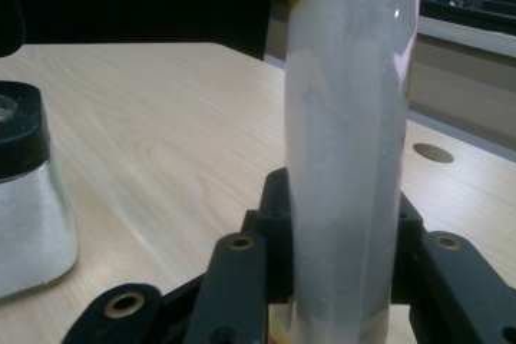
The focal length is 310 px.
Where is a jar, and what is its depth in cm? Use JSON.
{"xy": [20, 199], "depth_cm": 12.6}
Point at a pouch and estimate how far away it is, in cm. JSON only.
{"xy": [347, 144], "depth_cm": 6.1}
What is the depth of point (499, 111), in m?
1.16
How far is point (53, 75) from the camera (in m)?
0.39
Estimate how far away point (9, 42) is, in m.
0.15
